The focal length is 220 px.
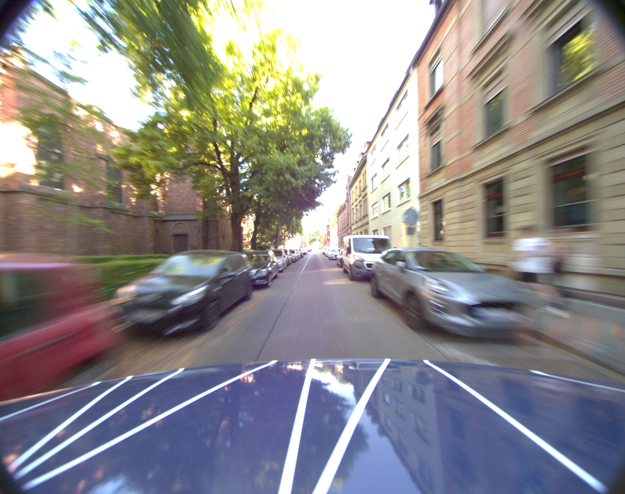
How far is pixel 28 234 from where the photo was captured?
43.0ft

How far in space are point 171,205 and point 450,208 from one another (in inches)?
1175

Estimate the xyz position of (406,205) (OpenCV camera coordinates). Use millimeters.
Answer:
(6114, -2896, 14461)

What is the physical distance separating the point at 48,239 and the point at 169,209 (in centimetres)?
1300

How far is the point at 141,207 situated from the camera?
73.9 feet

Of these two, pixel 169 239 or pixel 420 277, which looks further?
pixel 169 239

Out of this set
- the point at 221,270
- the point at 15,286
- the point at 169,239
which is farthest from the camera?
the point at 169,239

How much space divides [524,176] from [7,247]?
2506 centimetres

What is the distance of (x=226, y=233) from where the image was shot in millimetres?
33231

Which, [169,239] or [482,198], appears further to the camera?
[169,239]

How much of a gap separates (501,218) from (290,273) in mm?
10886

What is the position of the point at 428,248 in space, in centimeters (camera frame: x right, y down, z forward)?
(614, -7, 1175)

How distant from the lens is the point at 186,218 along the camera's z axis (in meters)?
26.6

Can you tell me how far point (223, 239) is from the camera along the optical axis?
105 feet

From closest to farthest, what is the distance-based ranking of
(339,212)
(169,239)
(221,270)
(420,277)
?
(420,277), (221,270), (169,239), (339,212)

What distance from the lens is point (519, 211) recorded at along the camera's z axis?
6590 millimetres

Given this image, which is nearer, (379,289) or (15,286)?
(15,286)

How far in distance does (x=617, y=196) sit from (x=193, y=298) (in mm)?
8586

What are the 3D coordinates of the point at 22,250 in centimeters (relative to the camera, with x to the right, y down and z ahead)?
(-1708, 9, 1286)

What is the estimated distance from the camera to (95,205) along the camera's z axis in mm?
17659

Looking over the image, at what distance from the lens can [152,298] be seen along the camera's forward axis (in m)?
3.80

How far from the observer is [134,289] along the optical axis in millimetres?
4062

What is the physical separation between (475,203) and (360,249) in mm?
5068
